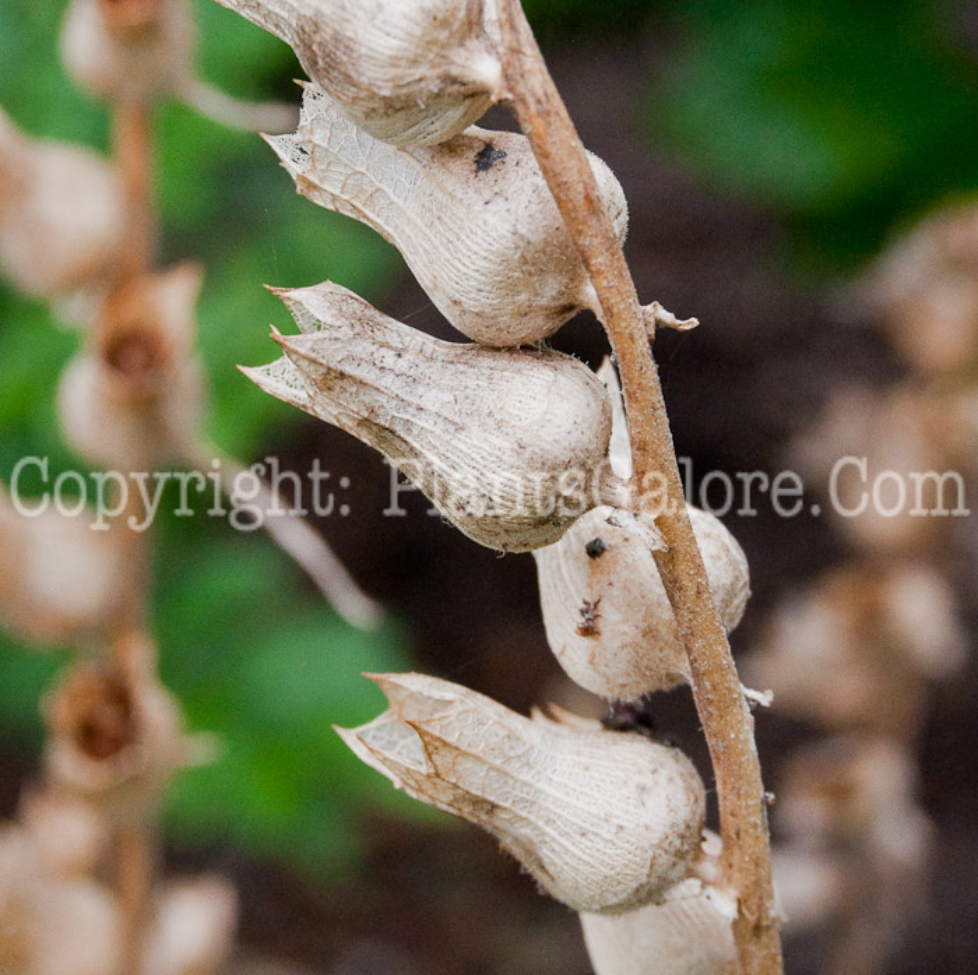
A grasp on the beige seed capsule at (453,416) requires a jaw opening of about 0.4 inches.
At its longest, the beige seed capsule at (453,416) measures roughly 0.9 inches.
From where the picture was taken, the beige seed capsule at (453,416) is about 4.7 inches away.
